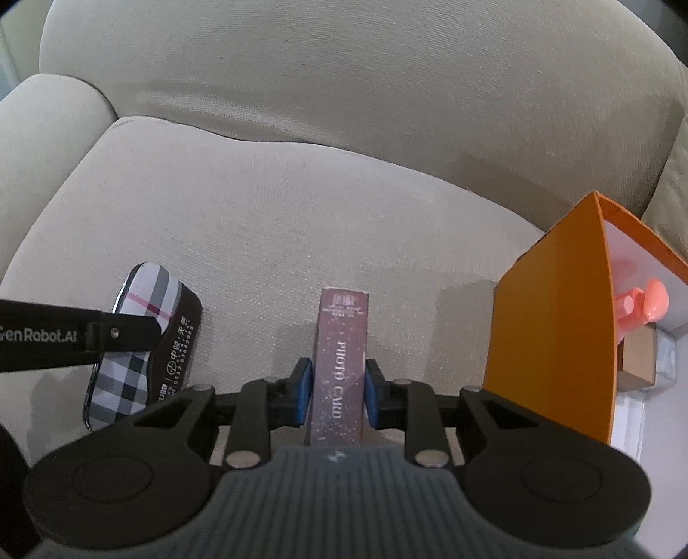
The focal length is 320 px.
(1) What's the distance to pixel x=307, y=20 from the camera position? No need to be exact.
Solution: 0.19m
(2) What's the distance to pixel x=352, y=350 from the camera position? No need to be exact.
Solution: 0.12m
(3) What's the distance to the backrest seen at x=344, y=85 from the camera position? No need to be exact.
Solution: 0.23m
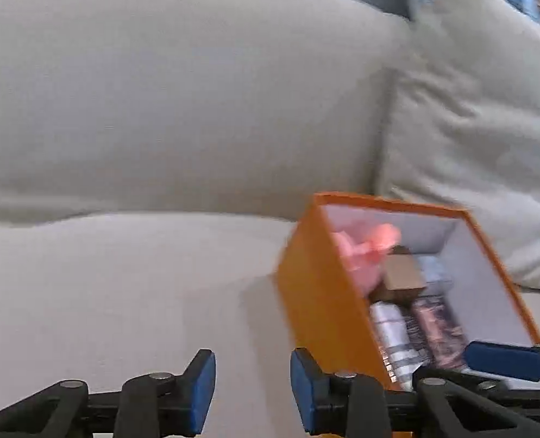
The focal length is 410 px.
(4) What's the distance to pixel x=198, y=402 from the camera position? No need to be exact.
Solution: 0.09m
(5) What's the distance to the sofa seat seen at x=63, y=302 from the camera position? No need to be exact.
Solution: 0.34m
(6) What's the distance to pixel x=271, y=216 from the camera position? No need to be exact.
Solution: 0.54m
